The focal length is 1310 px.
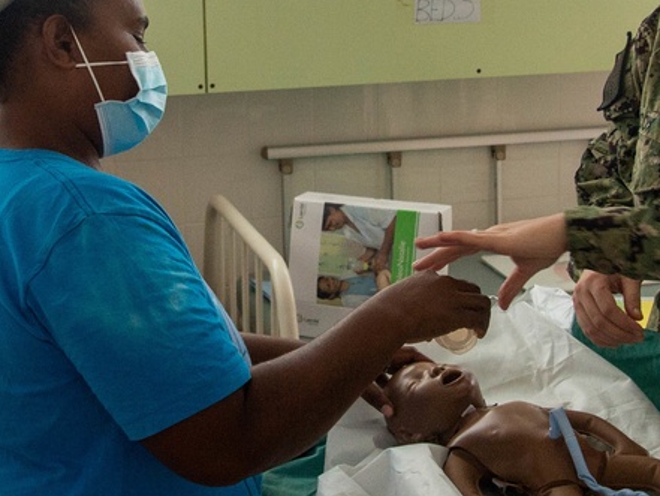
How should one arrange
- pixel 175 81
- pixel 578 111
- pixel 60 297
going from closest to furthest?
pixel 60 297 → pixel 175 81 → pixel 578 111

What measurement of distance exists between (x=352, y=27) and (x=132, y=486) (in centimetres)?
194

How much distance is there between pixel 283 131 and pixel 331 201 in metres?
0.45

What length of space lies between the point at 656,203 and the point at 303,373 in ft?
2.05

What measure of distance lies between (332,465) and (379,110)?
6.09 feet

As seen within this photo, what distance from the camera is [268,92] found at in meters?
3.38

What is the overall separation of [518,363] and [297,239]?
3.84ft

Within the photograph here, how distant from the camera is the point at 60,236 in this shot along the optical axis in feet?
3.95

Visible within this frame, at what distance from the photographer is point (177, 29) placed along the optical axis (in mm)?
2972

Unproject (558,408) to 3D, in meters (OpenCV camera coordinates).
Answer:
(0.30, 0.21, 1.70)

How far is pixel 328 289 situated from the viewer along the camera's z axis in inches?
119

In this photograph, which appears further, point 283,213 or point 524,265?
point 283,213

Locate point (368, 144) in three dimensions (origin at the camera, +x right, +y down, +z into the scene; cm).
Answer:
(10, -27, 343)

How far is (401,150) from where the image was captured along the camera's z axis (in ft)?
11.3

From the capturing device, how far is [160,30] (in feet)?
9.70

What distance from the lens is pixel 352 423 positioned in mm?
1834

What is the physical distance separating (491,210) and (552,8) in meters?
0.65

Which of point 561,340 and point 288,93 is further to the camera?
point 288,93

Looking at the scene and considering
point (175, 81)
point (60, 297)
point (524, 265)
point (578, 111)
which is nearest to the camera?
point (60, 297)

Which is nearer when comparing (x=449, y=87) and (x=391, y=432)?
(x=391, y=432)

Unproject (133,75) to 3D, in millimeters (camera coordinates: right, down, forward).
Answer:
(-199, -175, 1341)

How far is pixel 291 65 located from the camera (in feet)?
10.0

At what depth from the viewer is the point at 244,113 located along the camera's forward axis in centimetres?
339
